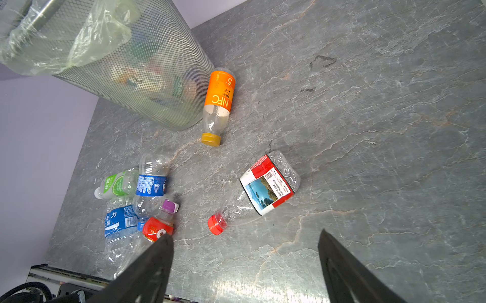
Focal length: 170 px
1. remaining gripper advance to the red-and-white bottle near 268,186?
Around 6.0 inches.
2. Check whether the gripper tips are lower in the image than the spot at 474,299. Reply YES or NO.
NO.
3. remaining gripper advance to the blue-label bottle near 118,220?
Around 7.8 inches.
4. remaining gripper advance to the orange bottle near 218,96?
Around 12.0 inches.
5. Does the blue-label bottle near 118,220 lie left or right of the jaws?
Left.
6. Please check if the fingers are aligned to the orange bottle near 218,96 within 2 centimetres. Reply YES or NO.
NO.
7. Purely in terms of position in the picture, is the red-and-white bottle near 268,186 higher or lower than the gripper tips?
Higher.
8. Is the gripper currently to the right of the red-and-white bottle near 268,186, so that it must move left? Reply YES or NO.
NO.
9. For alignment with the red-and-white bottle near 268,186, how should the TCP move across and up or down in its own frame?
Right 1.6 inches; down 3.5 inches.
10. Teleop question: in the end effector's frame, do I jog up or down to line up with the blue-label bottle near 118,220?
Down.
